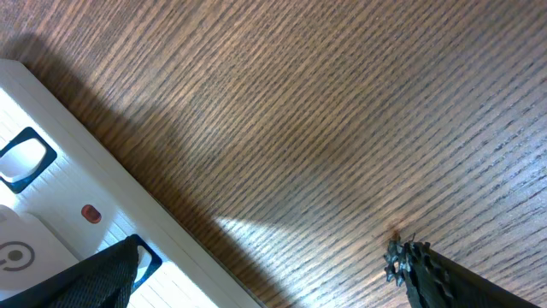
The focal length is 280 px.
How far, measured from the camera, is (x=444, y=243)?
9.8 centimetres

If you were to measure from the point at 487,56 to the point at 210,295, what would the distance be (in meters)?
0.122

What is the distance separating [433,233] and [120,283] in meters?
0.106

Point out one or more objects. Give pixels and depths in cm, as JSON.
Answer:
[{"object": "socket", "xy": [51, 201], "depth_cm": 9.8}, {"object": "rocker switch", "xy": [21, 158], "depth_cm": 9.8}]

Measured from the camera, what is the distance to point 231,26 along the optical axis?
0.096m

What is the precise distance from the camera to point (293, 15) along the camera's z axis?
9.1cm

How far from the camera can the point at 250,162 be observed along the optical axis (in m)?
0.105

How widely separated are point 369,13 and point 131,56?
8.7 centimetres

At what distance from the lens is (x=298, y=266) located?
111 millimetres

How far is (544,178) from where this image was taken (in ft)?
0.288

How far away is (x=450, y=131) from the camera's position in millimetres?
90

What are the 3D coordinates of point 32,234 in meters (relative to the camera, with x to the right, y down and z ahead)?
(-0.073, 0.025, 0.084)

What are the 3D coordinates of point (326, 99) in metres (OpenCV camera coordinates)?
(0.019, -0.018, 0.095)

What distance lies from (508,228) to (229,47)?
4.50 inches

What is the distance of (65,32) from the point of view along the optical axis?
0.355ft
